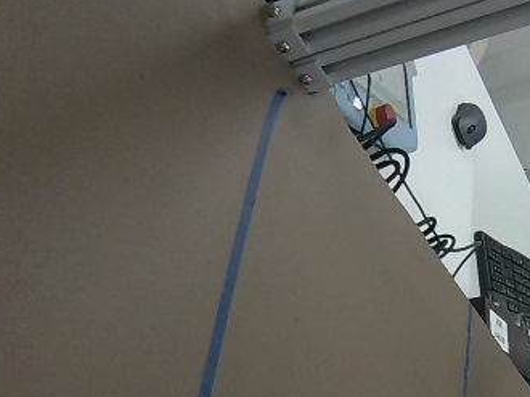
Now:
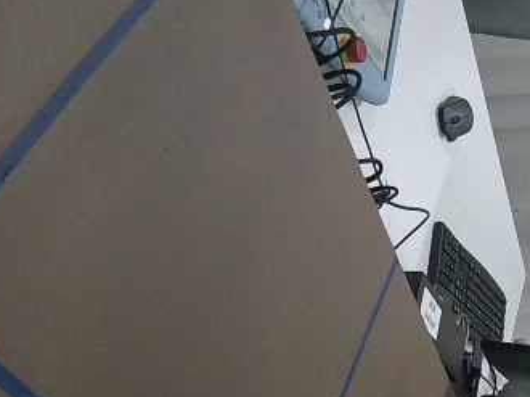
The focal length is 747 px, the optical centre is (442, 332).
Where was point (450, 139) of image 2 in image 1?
[469, 147]
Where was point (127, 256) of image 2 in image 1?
out of view
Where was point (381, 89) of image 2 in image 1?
[410, 137]
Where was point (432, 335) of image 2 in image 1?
[506, 350]
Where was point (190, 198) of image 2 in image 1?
[321, 352]
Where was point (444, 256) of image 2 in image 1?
[490, 263]
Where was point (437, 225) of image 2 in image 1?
[478, 237]
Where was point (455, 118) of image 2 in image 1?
[470, 127]
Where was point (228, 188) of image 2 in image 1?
[344, 325]
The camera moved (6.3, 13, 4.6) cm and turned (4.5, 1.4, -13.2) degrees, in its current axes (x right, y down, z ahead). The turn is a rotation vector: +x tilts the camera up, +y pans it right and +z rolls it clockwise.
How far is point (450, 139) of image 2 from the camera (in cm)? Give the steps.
Same point in image 1: (469, 147)
Lens distortion: small
Corrected for the turn = (469, 147) rotated by (-4.5, -1.4, 13.2) degrees = (485, 217)
Parallax in y = 217 - 139 = 78 px
Pixels from centre = 217 - 332 = -115 px
Depth = (focal length * move down - pixels from centre * move ahead) / parallax = (747 * 13 - (-115) * 4.6) / 78 = (9711 - (-529)) / 78 = 10240 / 78 = 131.3 cm
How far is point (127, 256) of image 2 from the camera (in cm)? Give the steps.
Same point in image 1: out of view, so can't triangulate
Depth by eye: about 46.6 cm
